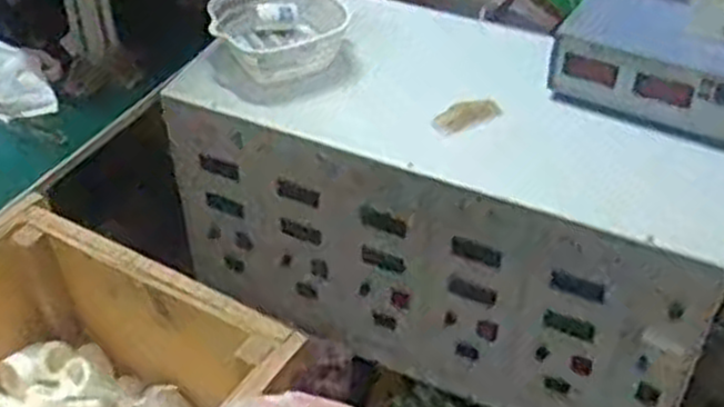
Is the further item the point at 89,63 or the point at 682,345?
the point at 89,63

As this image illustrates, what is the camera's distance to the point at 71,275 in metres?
0.768

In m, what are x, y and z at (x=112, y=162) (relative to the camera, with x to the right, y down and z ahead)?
(-0.353, -0.057, 1.216)

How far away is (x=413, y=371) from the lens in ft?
4.223

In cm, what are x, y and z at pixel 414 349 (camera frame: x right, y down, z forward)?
(7.3, 20.3, 124.3)

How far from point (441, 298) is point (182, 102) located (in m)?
0.428

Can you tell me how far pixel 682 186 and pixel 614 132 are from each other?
0.104 meters

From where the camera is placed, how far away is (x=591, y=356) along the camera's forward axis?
3.617ft

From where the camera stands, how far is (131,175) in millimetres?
1232

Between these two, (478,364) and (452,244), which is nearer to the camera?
(452,244)

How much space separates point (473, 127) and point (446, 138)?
3.6cm

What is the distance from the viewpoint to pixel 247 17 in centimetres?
119.9

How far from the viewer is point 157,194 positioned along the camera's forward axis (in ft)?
4.100

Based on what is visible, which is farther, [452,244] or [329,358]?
[329,358]

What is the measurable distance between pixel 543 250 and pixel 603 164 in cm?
12.3

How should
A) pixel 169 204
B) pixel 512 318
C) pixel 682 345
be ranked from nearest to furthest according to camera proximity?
pixel 682 345 → pixel 512 318 → pixel 169 204

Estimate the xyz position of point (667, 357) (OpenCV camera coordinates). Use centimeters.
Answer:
(34.9, 17.4, 102.6)

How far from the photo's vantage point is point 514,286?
1.093 m

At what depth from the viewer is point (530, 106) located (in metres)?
1.083

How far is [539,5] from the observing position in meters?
1.290

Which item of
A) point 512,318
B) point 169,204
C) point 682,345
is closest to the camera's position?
point 682,345

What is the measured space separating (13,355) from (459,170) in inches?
20.61

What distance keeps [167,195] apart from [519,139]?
1.699ft
